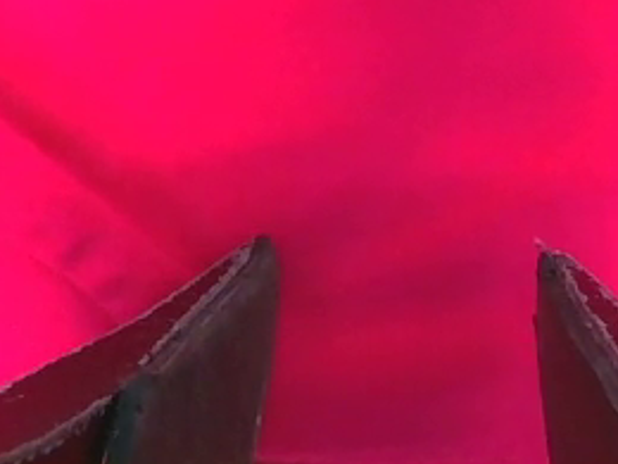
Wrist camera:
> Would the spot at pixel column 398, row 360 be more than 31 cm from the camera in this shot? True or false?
False.
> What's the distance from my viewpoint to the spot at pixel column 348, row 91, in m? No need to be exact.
Roughly 0.15 m.
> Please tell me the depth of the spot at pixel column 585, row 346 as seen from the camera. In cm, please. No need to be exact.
Roughly 10 cm.
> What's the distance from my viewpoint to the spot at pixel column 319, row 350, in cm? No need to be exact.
Roughly 16 cm.
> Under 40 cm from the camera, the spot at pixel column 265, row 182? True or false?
True.
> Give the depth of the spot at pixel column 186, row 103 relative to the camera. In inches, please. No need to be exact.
Roughly 6 in.
